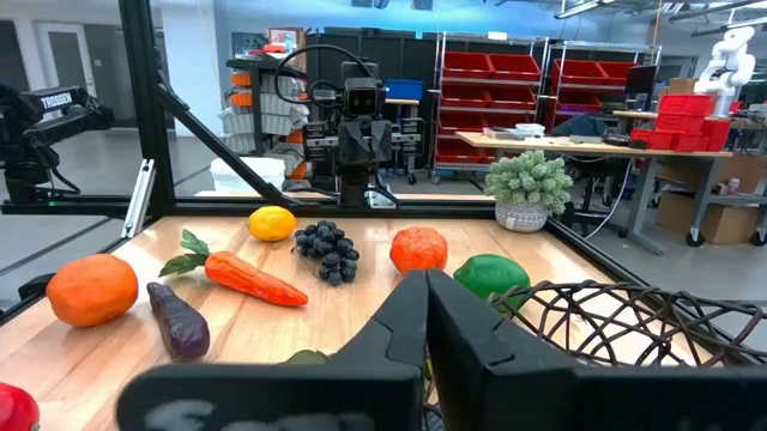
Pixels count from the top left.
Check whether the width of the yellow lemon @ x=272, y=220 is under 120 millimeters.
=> yes
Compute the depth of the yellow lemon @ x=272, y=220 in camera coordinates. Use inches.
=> ~23.8 inches
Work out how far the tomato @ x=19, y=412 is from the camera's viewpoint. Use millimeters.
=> ~244 millimeters
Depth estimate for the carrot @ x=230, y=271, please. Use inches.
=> ~18.2 inches
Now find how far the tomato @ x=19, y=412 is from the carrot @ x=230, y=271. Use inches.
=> ~9.1 inches
